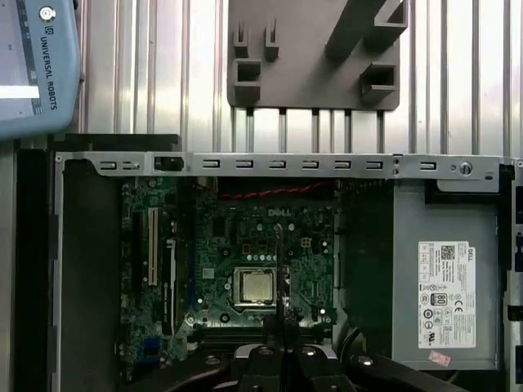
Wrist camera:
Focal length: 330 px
Prompt: Hey, which is nearer the camera, the power supply box at (x=445, y=261) or the processor at (x=255, y=286)?
Response: Pretty sure it's the power supply box.

Prompt: With the gripper opened to 10 cm, will the power supply box at (x=445, y=261) fit between the fingers?
Response: yes

Prompt: Need the power supply box at (x=445, y=261)'s length. Use centimetres.
Response: Around 11.9 cm long.

Prompt: How far away does the motherboard at (x=246, y=237) sit from the point where this was shot in centimetres?
Response: Roughly 37.1 cm from the viewpoint.

Prompt: I want to know how far the processor at (x=255, y=286) is from the power supply box at (x=445, y=261). Use centimetres.
Response: Estimated: 20.0 cm.

